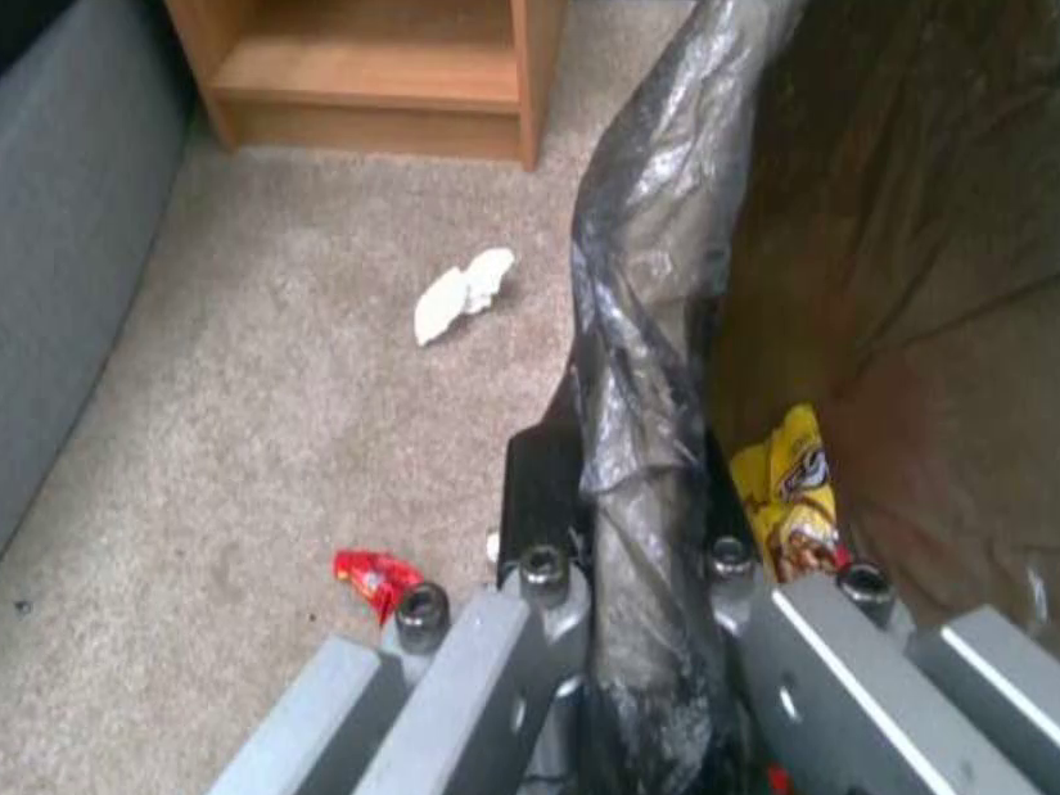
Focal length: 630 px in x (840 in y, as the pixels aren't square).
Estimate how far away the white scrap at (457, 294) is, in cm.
60.8
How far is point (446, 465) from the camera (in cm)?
57.8
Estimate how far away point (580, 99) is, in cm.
83.5
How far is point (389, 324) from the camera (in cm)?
66.5
